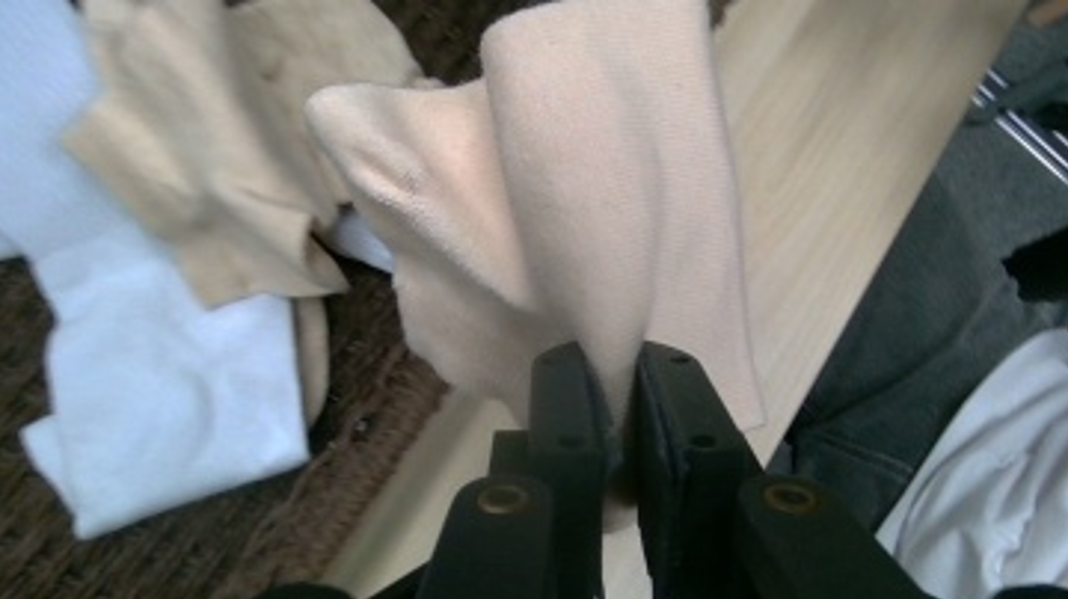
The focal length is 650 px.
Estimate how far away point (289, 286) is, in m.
0.229
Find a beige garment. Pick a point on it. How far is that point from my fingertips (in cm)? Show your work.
Where the fingertips would meet: pixel (604, 399), depth ≈ 11.4 cm
Beige garment: pixel (541, 182), depth ≈ 9.7 cm
Ahead = object depth - fingertip depth = 9.7 - 11.4 = -1.7 cm
Right of the fingertips ≈ -1.1 cm
Down from the fingertips ≈ -3.4 cm
Straight-line distance = √(ahead² + right² + down²) = √((-1.7)² + (-1.1)² + (-3.4)²) = 4.0 cm
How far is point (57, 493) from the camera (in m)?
0.229
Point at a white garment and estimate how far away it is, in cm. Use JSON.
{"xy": [1039, 499], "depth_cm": 34.9}
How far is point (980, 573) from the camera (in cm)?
34.0
